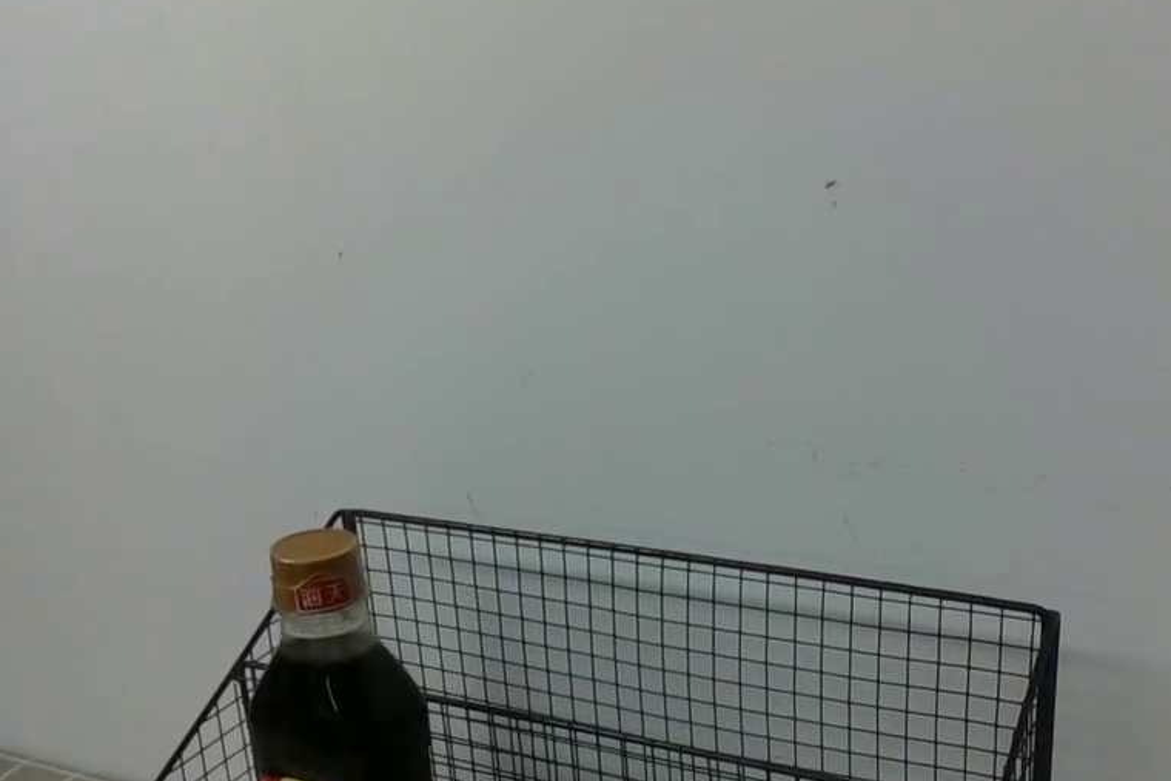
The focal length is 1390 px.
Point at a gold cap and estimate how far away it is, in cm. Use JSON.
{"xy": [315, 555], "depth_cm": 55.2}
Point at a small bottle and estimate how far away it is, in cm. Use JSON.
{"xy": [336, 701], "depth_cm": 55.9}
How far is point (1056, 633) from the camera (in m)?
0.593
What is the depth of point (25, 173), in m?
0.804
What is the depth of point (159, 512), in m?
0.858
